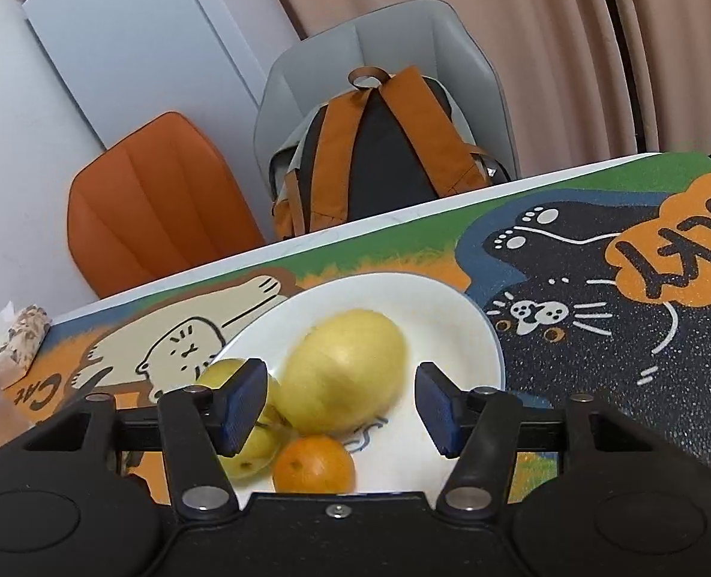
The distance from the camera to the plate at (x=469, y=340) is 23.8 centimetres.
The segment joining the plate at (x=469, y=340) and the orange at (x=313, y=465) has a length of 10.6 centimetres.
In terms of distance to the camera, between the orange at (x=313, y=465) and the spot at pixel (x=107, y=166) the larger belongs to the spot at pixel (x=107, y=166).
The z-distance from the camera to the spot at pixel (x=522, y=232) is 33.6 centimetres.
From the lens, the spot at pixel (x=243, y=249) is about 105.4 centimetres away.
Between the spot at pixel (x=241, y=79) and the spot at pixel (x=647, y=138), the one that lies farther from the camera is the spot at pixel (x=647, y=138).
